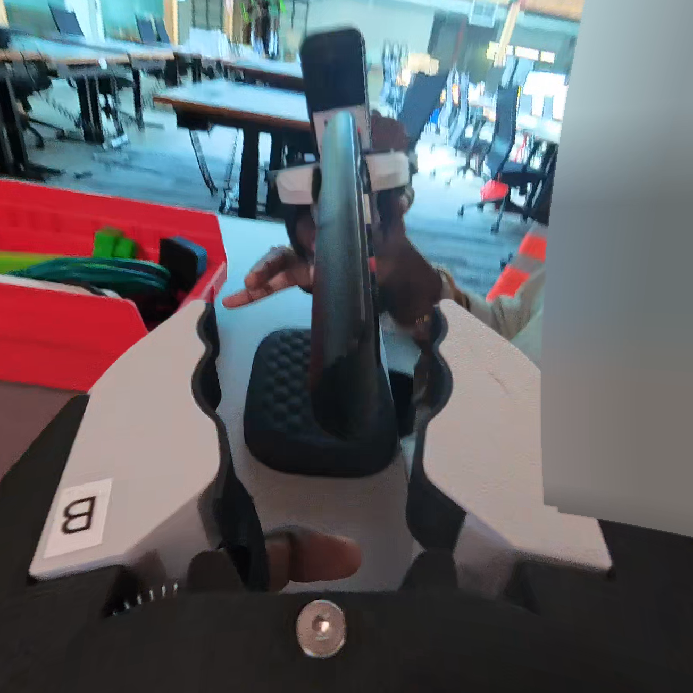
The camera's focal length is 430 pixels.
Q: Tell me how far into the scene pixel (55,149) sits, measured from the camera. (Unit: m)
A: 3.387 m
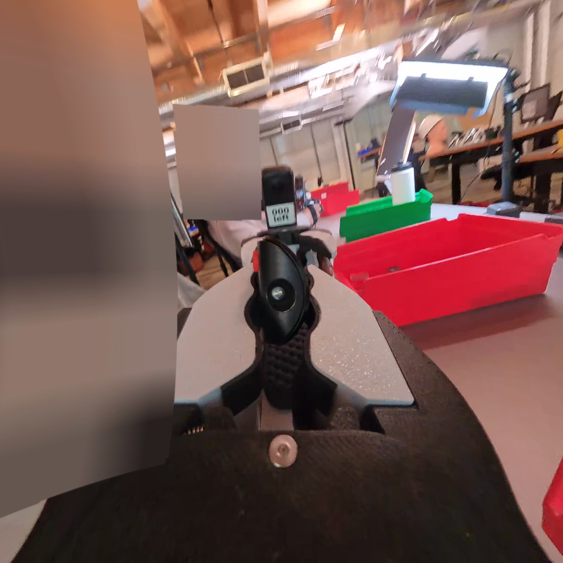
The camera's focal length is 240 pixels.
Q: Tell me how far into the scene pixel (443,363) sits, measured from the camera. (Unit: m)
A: 0.306 m
